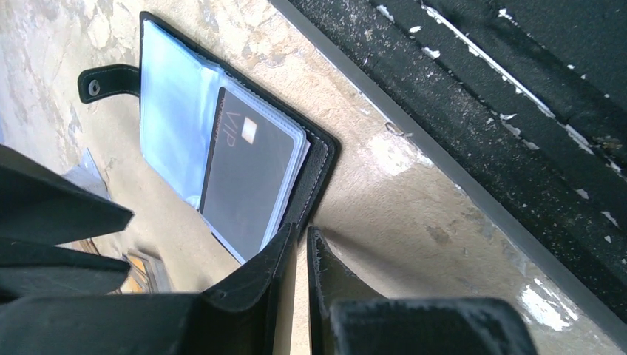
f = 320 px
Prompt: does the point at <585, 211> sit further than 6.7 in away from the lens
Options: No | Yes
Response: No

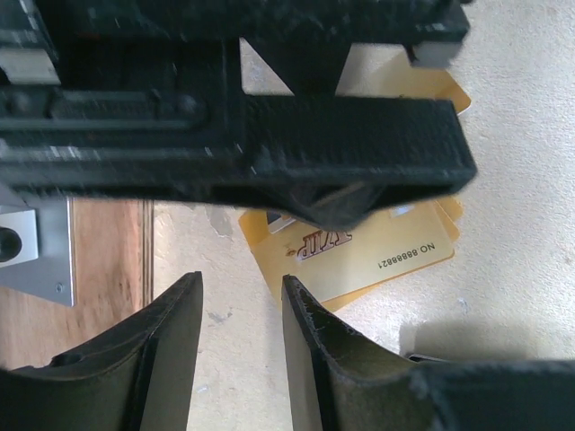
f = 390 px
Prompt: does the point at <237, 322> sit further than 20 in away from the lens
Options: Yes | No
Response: No

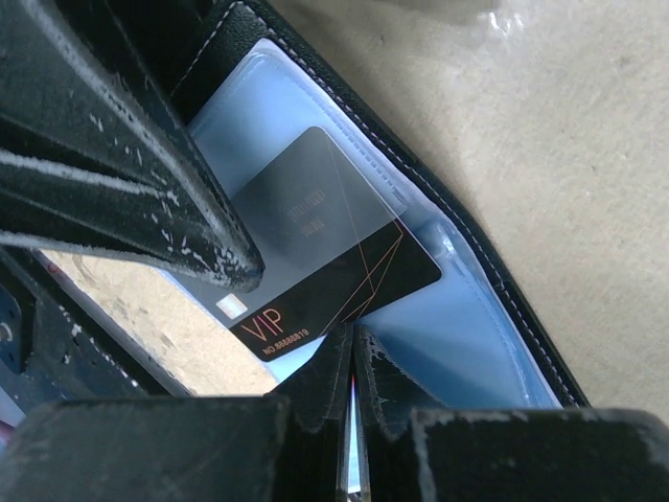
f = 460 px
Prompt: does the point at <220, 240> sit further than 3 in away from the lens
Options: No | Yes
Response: Yes

